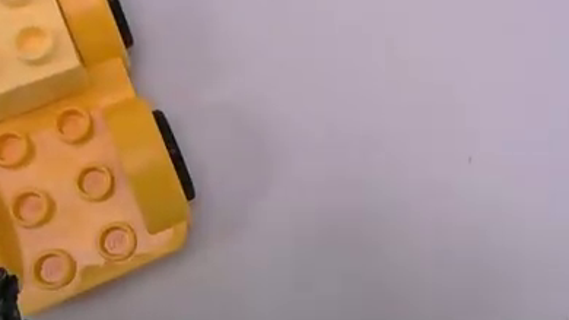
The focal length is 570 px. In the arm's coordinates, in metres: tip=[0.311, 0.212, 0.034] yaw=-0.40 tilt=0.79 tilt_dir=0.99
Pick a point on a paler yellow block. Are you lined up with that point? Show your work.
Paler yellow block: pixel (66, 192)
Going straight down, the gripper lands at: (254, 291)
Gap right in the image: about -0.050 m
Gap up in the image: about 0.025 m
Image right, in the arm's axes = (cos(yaw), sin(yaw)) = (cos(-0.40), sin(-0.40)) = (0.921, -0.389)
Image up, in the arm's axes = (-sin(yaw), cos(yaw)) = (0.389, 0.921)
Move = gap right * image right + gap up * image up = -0.050 * (0.921, -0.389) + 0.025 * (0.389, 0.921) = (-0.036, 0.042) m
Target = tip + move = (0.311, 0.212) + (-0.036, 0.042) = (0.275, 0.254) m
Length of the move = sqrt((-0.036)^2 + 0.042^2) = 0.055 m
Lined up (within 0.02 m)? 0.055 >= 0.02, so no
